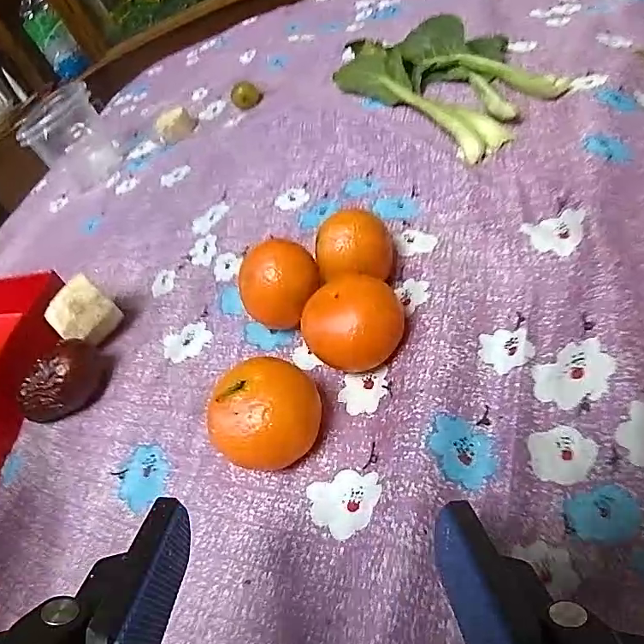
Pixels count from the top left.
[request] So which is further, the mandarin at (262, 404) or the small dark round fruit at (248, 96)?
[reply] small dark round fruit
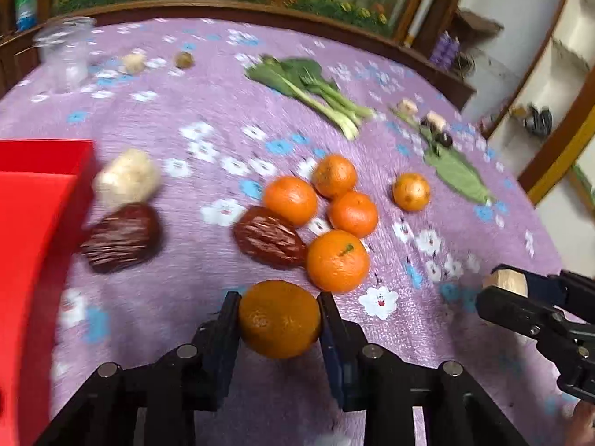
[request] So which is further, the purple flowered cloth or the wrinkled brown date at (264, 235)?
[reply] purple flowered cloth
